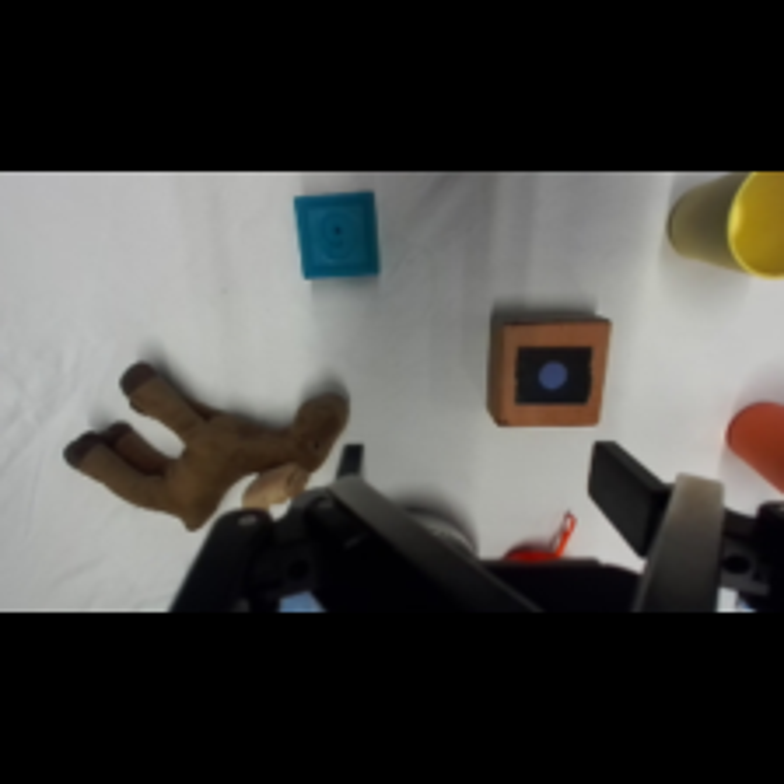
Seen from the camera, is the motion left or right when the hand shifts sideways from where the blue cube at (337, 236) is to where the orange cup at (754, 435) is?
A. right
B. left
A
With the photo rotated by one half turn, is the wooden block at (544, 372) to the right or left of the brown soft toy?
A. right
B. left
B
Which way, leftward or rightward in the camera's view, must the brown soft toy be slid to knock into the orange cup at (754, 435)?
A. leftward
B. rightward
B
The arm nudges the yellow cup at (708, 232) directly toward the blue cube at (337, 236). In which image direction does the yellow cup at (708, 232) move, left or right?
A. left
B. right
A
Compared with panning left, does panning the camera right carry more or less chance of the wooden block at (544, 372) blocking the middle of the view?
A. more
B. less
A
